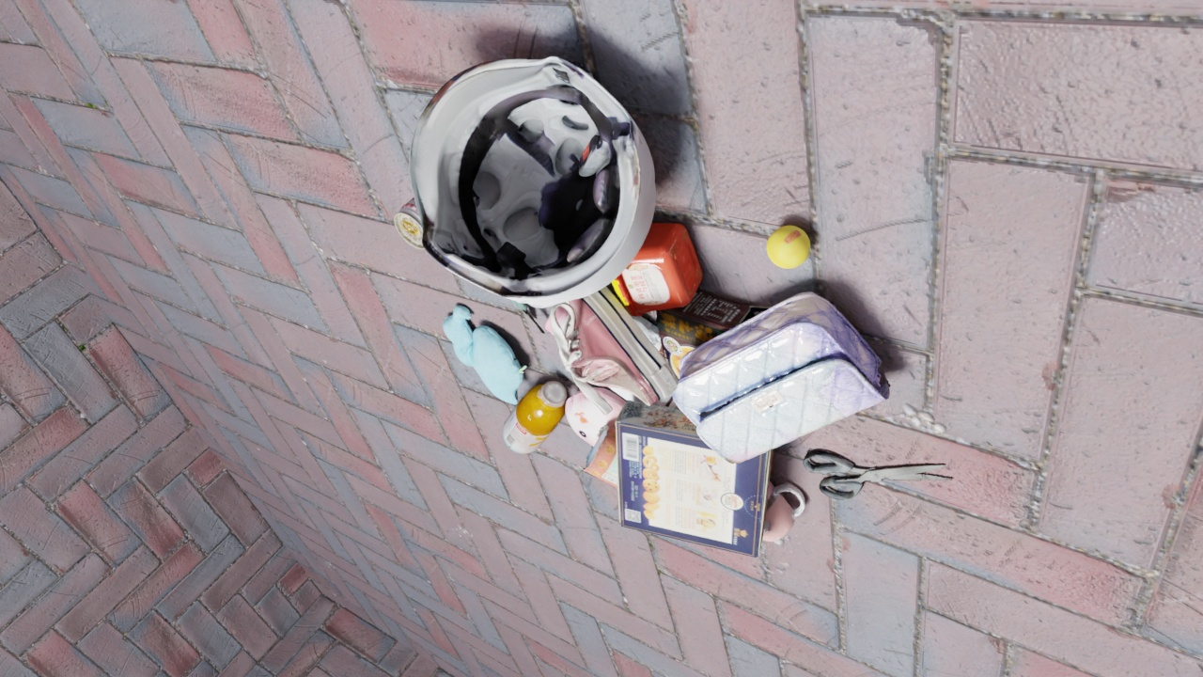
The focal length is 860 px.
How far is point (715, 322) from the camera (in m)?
0.93
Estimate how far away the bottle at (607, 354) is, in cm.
107.5
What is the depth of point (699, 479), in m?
1.02
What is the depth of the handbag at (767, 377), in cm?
87.8
